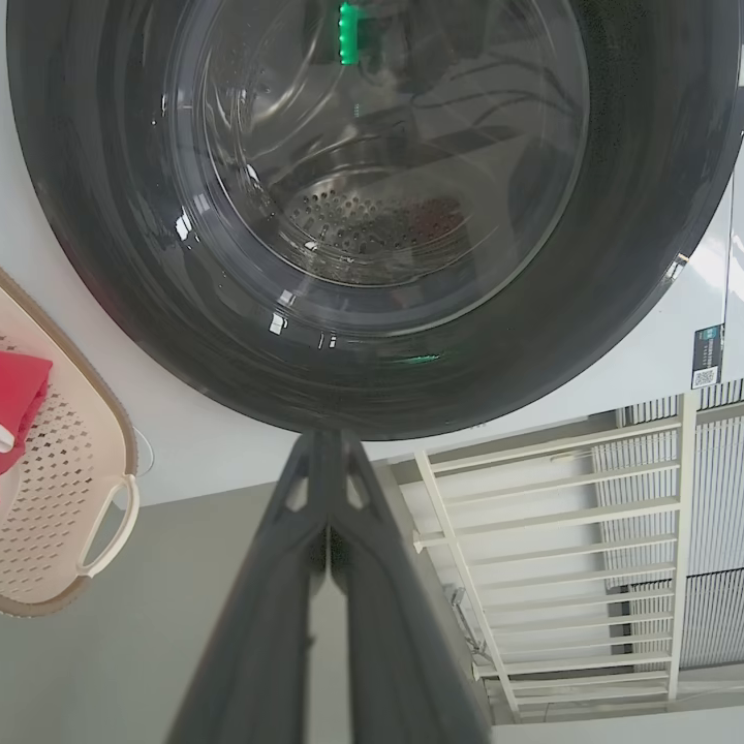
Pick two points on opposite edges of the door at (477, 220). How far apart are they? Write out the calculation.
Physical span ≈ 48.4 cm
Endpoints: (48, 220), (710, 220)
Apparent span = 710 - 48 = 662 px
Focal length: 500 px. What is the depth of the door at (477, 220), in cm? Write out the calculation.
Distance from the camera = focal length * physical span / apparent span = 500 * 48.4 / 662 = 36.6 cm
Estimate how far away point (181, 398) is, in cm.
53.0
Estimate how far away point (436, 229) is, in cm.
43.2
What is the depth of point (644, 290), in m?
0.370
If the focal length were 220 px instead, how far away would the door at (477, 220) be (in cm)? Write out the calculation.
Distance from the camera = focal length * physical span / apparent span = 220 * 48.4 / 662 = 16.1 cm
